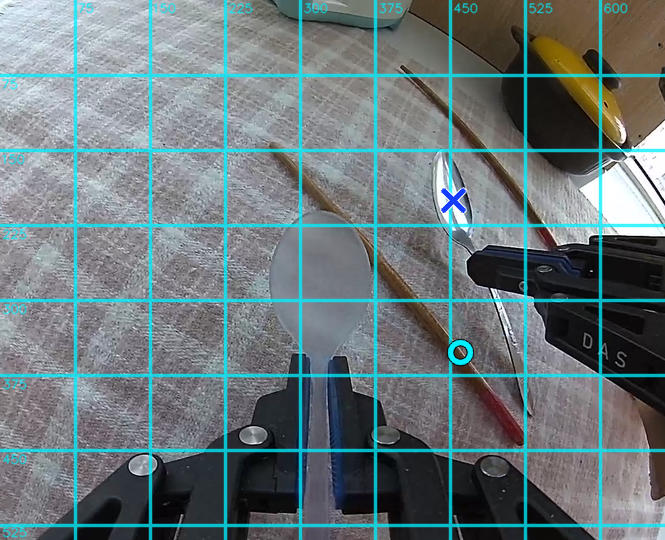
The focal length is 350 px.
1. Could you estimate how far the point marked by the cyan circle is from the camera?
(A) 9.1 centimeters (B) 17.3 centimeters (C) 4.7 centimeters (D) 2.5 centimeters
(B)
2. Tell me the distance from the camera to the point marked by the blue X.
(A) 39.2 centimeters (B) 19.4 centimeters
(B)
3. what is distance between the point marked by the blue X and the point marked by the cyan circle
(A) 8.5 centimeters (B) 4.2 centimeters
(A)
